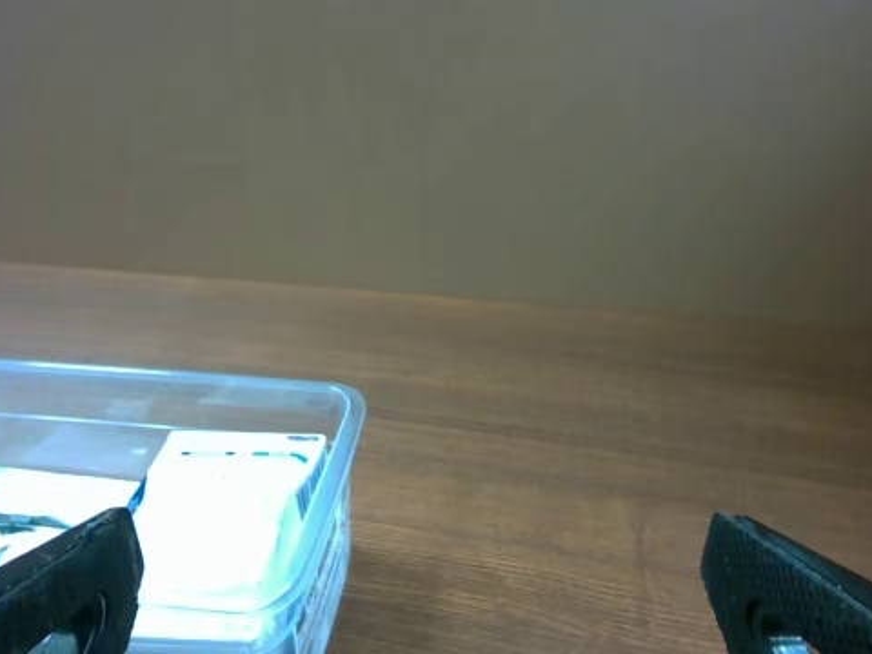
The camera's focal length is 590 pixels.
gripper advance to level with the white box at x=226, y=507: 120 mm
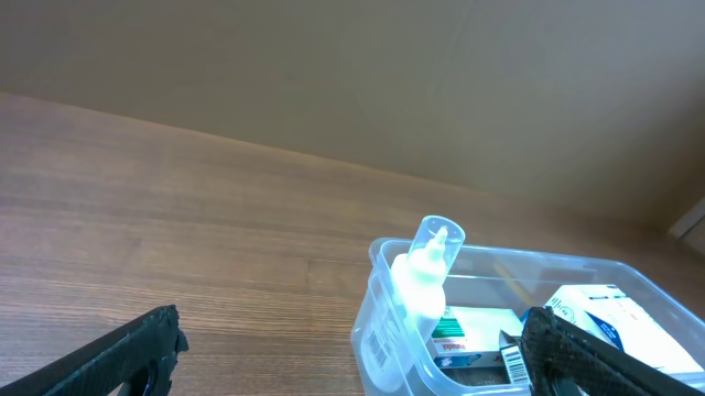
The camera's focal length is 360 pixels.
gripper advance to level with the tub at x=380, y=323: 121 mm
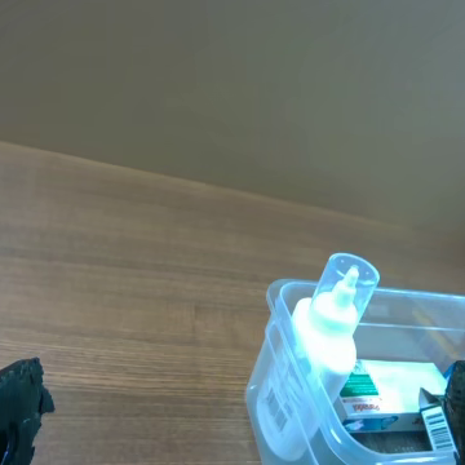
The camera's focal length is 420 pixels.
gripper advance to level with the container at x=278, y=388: 120 mm
